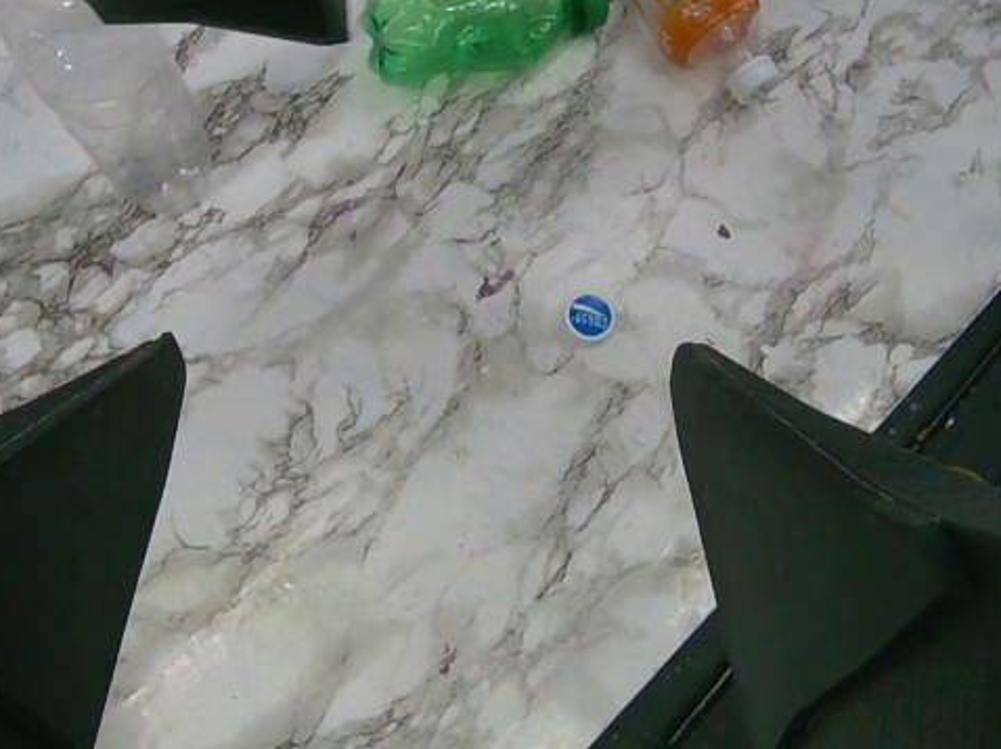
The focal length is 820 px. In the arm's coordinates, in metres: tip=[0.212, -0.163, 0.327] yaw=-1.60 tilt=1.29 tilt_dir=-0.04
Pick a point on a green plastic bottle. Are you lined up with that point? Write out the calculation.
Green plastic bottle: at (501, 21)
Going straight down, the gripper lands at: (427, 530)
Error right in the picture ≈ 0.041 m
Error up in the picture ≈ 0.293 m
Picture right, in the arm's axes = (cos(yaw), sin(yaw)) = (cos(-1.60), sin(-1.60)) = (-0.029, -1.000)
Picture up, in the arm's axes = (-sin(yaw), cos(yaw)) = (1.000, -0.029)
Move = error right × picture right + error up × picture up = 0.041 × (-0.029, -1.000) + 0.293 × (1.000, -0.029) = (0.292, -0.049) m
New position = tip + move = (0.212, -0.163) + (0.292, -0.049) = (0.504, -0.212) m
Length of the move = √(0.292² + (-0.049)²) = 0.296 m
Lined up (within 0.02 m)? 0.296 ≥ 0.02, so no
